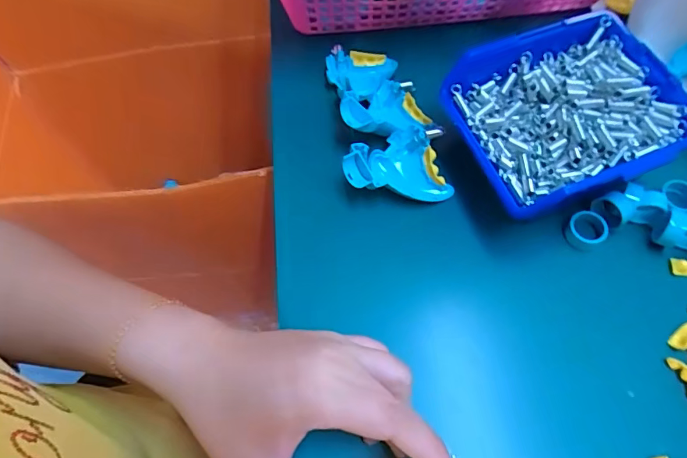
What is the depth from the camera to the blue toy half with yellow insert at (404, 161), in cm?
31.6
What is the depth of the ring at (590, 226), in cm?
30.9
